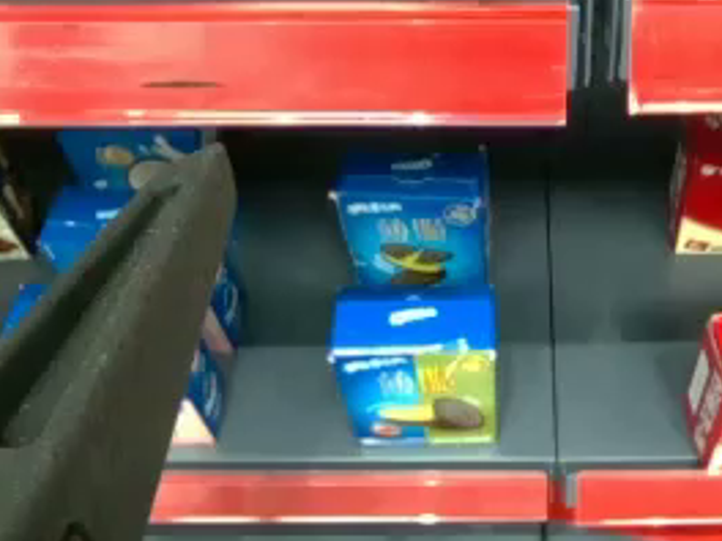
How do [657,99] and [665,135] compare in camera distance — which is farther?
[665,135]

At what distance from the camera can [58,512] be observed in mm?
81

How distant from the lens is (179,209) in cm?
11.1

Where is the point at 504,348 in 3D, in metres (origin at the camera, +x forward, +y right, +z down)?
(0.638, 0.104, 0.056)

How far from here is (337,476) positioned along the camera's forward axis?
61.3cm

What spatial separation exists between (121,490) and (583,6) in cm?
23.0

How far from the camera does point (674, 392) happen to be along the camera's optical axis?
0.596 metres

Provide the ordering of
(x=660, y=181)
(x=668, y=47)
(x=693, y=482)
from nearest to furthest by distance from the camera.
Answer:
(x=668, y=47)
(x=693, y=482)
(x=660, y=181)

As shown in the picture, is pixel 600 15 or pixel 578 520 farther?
pixel 578 520

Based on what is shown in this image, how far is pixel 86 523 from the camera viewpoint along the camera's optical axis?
0.284 ft

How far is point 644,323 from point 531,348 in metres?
0.084

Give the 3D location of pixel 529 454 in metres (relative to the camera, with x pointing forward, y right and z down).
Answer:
(0.592, 0.112, 0.123)

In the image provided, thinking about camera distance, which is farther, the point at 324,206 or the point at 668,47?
the point at 324,206

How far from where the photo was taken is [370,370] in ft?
1.748

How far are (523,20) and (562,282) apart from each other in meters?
0.406

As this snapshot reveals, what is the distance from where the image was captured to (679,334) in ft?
2.033

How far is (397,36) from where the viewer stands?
0.930ft

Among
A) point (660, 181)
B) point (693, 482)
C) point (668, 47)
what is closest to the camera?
point (668, 47)

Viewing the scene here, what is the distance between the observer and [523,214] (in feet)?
2.286

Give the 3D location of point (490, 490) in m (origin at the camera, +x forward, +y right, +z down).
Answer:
(0.600, 0.088, 0.147)

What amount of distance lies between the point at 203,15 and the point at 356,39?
0.159 feet

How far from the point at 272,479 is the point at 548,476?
0.600 feet

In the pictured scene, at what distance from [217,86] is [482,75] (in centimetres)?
8.7
